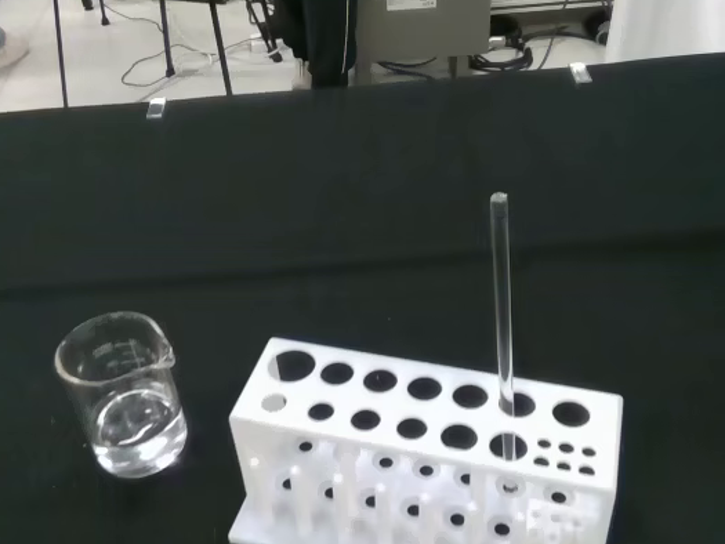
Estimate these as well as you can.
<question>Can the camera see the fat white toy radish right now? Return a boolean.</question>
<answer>false</answer>
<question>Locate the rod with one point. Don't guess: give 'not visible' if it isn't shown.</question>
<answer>(x=501, y=308)</answer>
